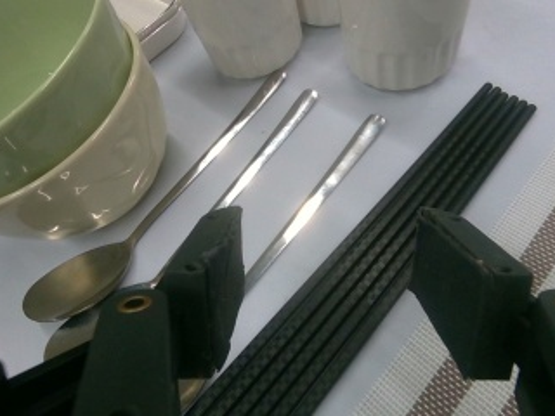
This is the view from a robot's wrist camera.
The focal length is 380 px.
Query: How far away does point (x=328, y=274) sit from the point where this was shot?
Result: 6.4 inches
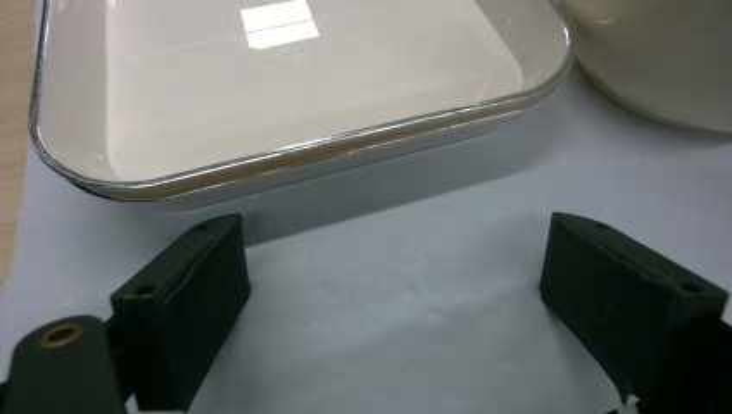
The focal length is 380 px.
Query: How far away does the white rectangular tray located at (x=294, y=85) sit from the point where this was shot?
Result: 5.7 inches
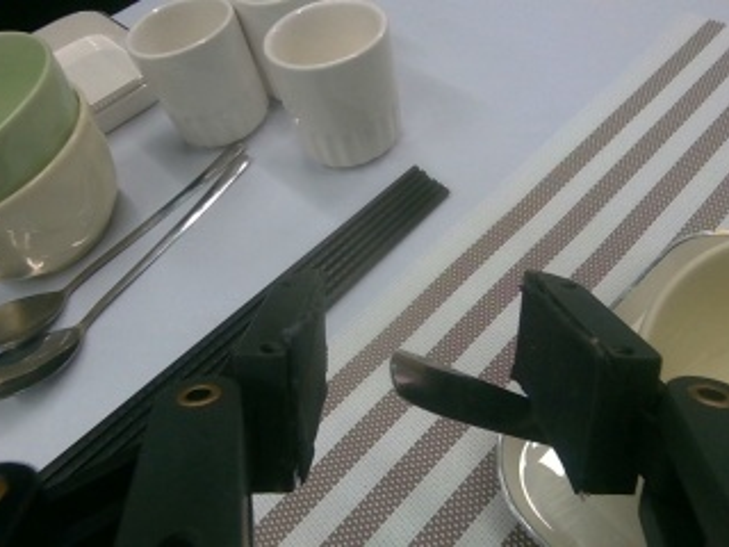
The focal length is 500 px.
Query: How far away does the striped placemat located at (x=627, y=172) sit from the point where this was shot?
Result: 9.8 inches
